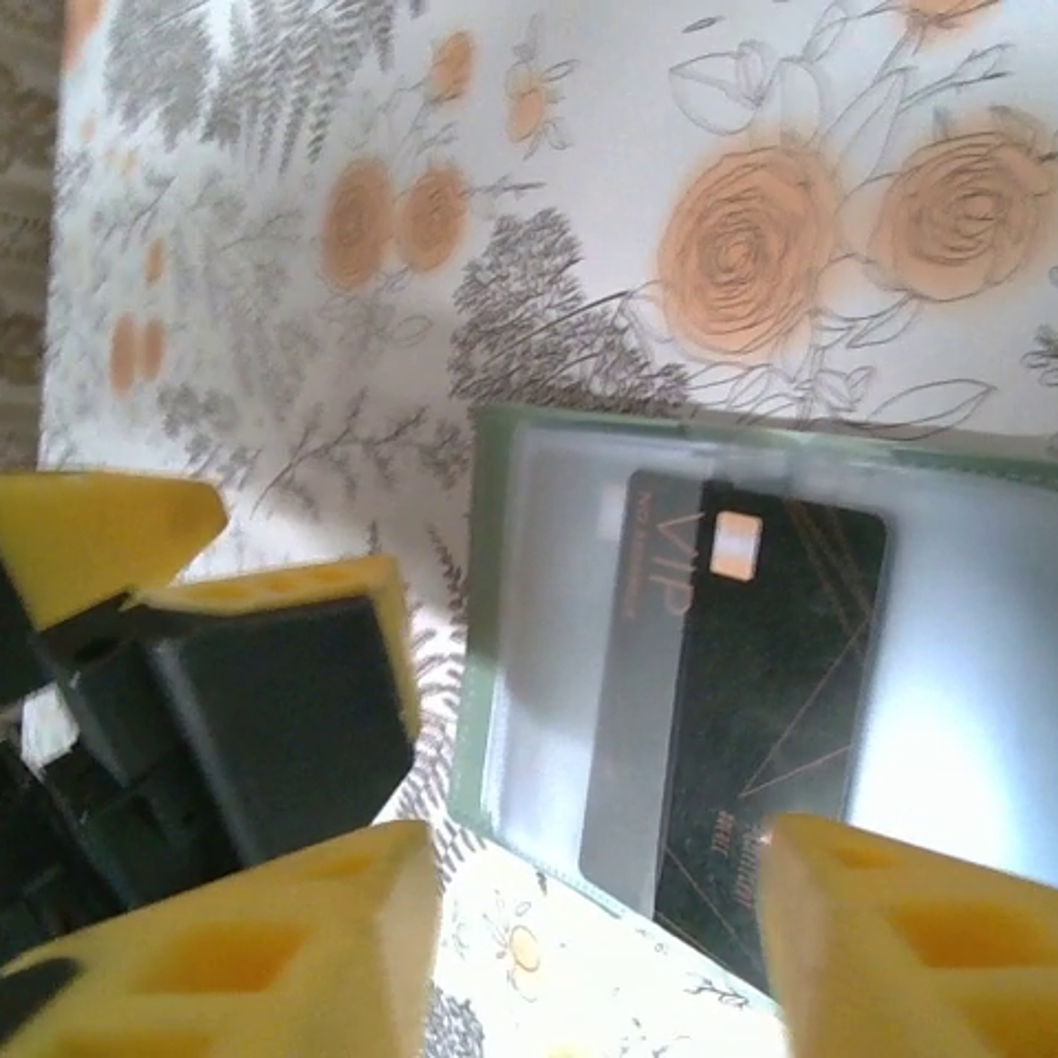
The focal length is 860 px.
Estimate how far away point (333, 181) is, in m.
0.27
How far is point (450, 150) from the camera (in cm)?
22.9
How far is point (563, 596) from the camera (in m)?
0.20
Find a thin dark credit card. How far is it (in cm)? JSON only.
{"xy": [783, 616], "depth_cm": 15.6}
